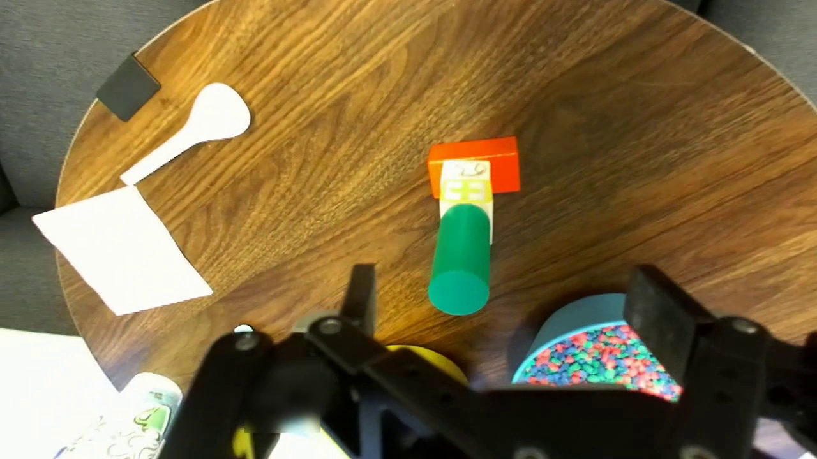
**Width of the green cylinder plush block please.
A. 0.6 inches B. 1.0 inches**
B. 1.0 inches

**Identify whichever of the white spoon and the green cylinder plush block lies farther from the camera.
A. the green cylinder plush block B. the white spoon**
B. the white spoon

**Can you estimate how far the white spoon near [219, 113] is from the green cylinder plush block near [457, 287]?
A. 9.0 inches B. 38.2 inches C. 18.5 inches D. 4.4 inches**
A. 9.0 inches

